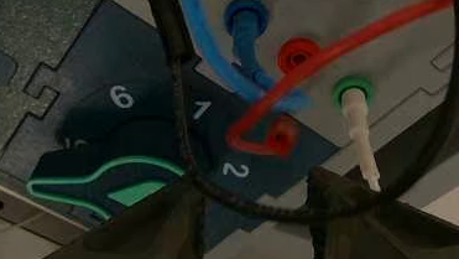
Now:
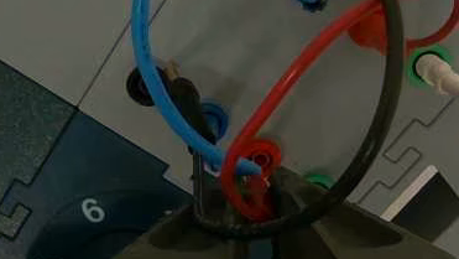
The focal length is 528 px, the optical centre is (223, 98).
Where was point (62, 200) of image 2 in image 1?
[90, 85]
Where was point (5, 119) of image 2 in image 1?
[28, 2]
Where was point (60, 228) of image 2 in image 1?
[88, 111]
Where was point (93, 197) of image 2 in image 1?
[122, 85]
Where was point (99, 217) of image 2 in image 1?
[128, 103]
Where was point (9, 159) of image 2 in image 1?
[34, 43]
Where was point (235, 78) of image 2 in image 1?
out of view
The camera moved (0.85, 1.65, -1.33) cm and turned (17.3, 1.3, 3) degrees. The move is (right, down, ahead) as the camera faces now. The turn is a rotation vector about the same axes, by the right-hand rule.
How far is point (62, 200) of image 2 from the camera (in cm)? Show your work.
Match in image 1: (90, 85)
Lens distortion: small
With the camera's turn undone = (90, 85) rotated by (-17.3, -1.3, -3) degrees = (75, 257)
Shift in y = 257 - 200 = 57 px
Pixels from centre = 257 - 98 = 159 px
Depth = (focal length * move down - pixels from centre * move ahead) / shift = (528 * 1.65 - 159 * (-1.33)) / 57 = (871.2 - (-211.47)) / 57 = 1082.67 / 57 = 19.0 cm
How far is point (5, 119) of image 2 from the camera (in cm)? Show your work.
Match in image 1: (28, 2)
Lens distortion: small
With the camera's turn undone = (28, 2) rotated by (-17.3, -1.3, -3) degrees = (15, 173)
Shift in y = 173 - 119 = 54 px
Pixels from centre = 173 - 98 = 75 px
Depth = (focal length * move down - pixels from centre * move ahead) / shift = (528 * 1.65 - 75 * (-1.33)) / 54 = (871.2 - (-99.75)) / 54 = 970.95 / 54 = 18.0 cm
